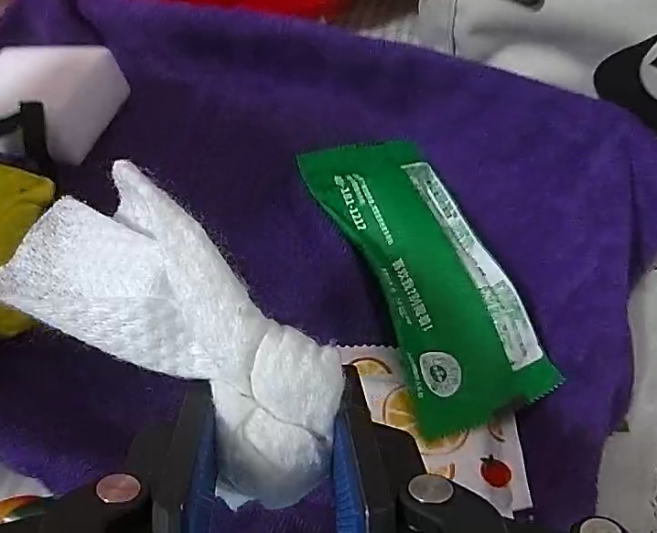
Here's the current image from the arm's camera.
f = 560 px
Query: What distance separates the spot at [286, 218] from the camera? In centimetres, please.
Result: 22.0 cm
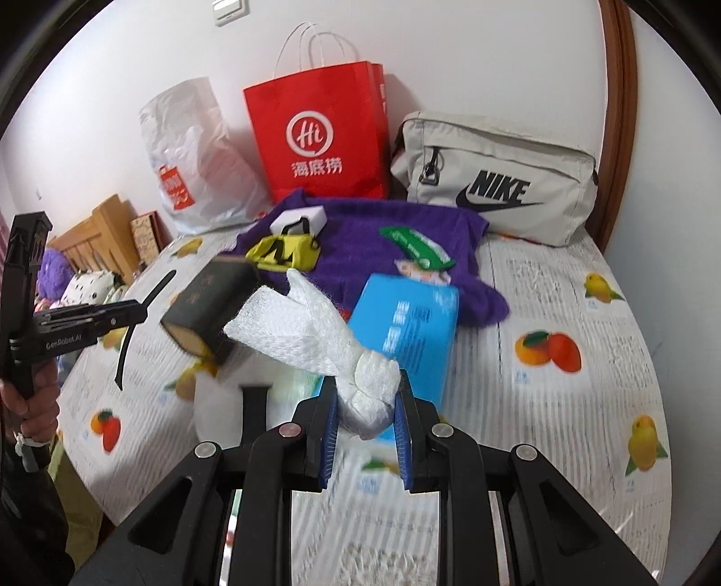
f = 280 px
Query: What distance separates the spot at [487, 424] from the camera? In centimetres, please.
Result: 20.6 cm
